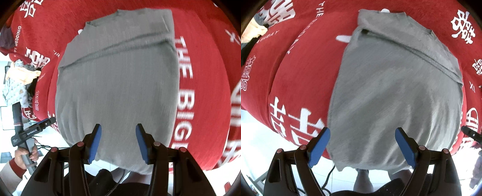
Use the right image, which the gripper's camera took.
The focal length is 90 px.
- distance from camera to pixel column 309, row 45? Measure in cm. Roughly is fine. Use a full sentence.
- In camera coordinates, pixel column 309, row 45 has a depth of 19 centimeters.
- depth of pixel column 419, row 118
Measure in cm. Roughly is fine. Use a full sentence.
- From where the picture was taken, pixel column 419, row 118 is about 17 centimeters away.
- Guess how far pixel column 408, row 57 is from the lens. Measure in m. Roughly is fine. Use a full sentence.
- In camera coordinates, pixel column 408, row 57 has a depth of 0.19 meters.
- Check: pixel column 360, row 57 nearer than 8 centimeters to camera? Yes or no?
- no
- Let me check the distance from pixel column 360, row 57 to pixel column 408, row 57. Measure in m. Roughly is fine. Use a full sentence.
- Taking depth into account, pixel column 360, row 57 and pixel column 408, row 57 are 0.12 meters apart.
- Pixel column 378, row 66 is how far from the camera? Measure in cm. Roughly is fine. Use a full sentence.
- Pixel column 378, row 66 is at a depth of 17 centimeters.
